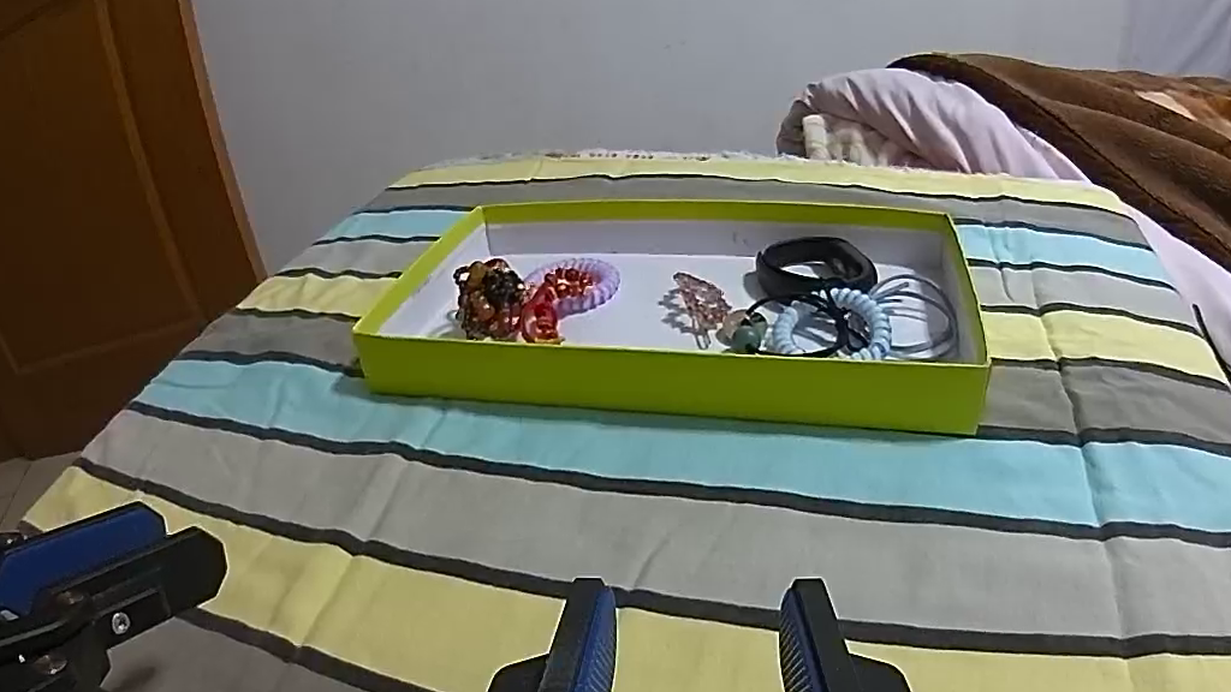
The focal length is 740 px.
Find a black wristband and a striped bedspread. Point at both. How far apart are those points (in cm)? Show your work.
Black wristband: at (848, 269), depth: about 37.1 cm
Striped bedspread: at (1088, 584), depth: about 22.0 cm
Gap across the image: about 14.3 cm
Depth gap = 37.1 - 22.0 = 15.1 cm
Straight-line distance = sqrt(gap across the image^2 + depth gap^2) = sqrt(14.3^2 + 15.1^2) = 20.8 cm
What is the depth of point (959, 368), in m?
0.267
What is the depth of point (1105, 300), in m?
0.354
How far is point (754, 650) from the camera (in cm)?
21.6
